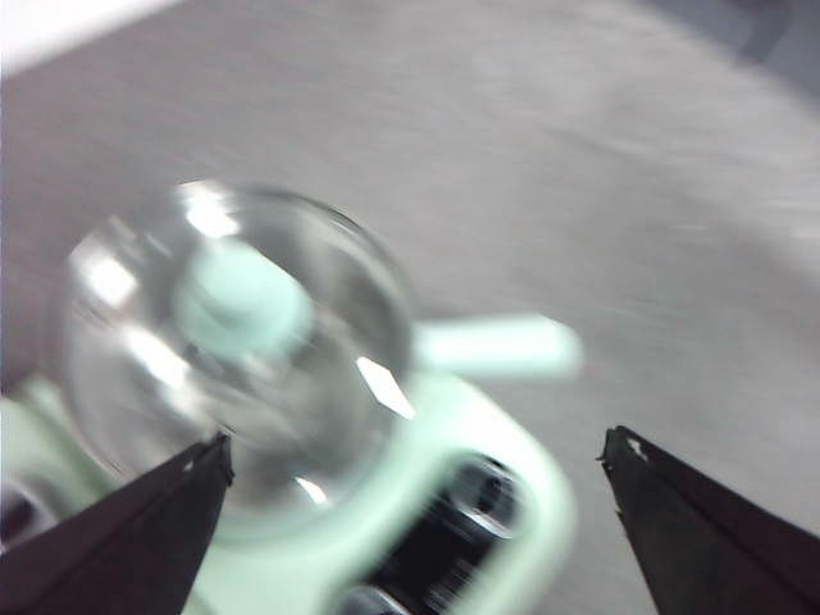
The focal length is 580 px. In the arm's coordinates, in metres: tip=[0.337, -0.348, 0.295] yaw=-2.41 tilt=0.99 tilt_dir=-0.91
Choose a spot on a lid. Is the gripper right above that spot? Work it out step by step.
Lid: pixel (237, 341)
Where the gripper would land: (382, 606)
Gap right in the image ~ -0.066 m
Gap up in the image ~ 0.078 m
Image right, in the arm's axes = (cos(yaw), sin(yaw)) = (cos(-2.41), sin(-2.41)) = (-0.744, -0.668)
Image up, in the arm's axes = (-sin(yaw), cos(yaw)) = (0.668, -0.744)
Move = gap right * image right + gap up * image up = -0.066 * (-0.744, -0.668) + 0.078 * (0.668, -0.744) = (0.101, -0.014) m
Target = tip + move = (0.337, -0.348) + (0.101, -0.014) = (0.438, -0.362) m
Length of the move = sqrt(0.101**2 + (-0.014)**2) = 0.102 m
Lined up (within 0.02 m)? 0.102 >= 0.02, so no
